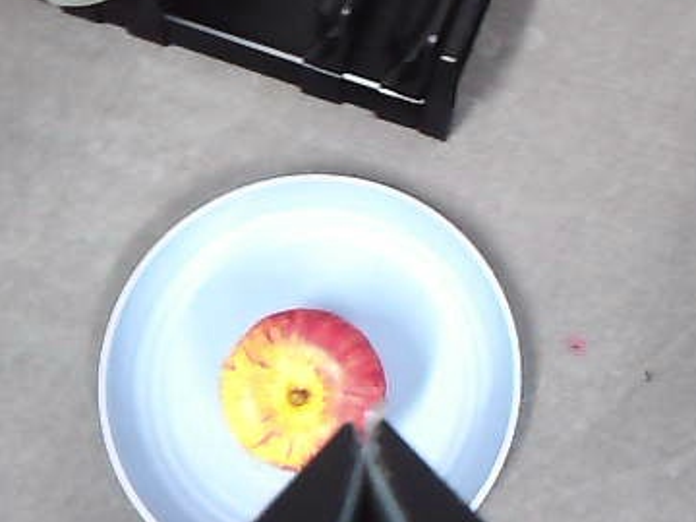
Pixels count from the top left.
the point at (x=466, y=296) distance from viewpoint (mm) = 440
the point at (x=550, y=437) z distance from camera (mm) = 421
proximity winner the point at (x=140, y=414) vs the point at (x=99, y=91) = point at (x=140, y=414)
